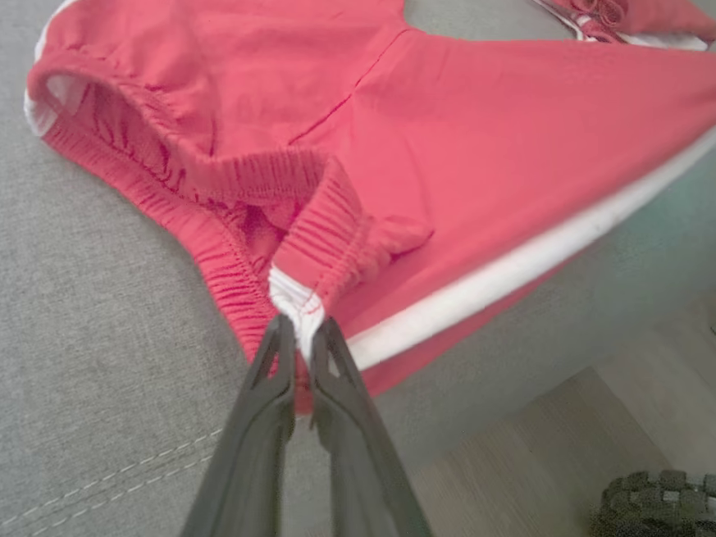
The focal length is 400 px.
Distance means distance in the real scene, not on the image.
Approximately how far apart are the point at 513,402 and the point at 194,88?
24.3 centimetres

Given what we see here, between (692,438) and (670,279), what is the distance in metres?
0.470

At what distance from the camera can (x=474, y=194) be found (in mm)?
192

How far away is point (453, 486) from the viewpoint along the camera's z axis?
0.493 metres

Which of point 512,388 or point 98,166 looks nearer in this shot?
point 98,166

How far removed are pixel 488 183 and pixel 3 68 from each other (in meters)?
0.254

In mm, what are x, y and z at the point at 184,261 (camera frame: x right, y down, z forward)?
(-74, -3, 163)

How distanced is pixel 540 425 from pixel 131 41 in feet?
2.016

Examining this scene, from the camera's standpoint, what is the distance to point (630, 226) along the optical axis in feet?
0.933

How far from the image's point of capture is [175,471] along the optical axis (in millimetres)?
140

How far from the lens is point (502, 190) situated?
19.2 centimetres

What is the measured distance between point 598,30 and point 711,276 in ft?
0.730

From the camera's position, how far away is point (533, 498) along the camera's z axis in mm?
508

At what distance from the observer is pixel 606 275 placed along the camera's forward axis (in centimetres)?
26.8

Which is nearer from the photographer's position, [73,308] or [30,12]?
[73,308]

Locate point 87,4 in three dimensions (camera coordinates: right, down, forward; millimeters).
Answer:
(-124, -123, 171)

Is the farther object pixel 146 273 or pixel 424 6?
pixel 424 6

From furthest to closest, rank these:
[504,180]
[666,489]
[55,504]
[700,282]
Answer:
[666,489], [700,282], [504,180], [55,504]

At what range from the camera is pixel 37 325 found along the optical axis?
13.2 centimetres

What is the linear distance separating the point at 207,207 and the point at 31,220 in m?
0.077

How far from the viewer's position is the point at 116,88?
0.477 feet

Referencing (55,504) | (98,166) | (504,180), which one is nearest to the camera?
(55,504)

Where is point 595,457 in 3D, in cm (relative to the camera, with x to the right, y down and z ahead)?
(31.6, 25.3, 56.0)
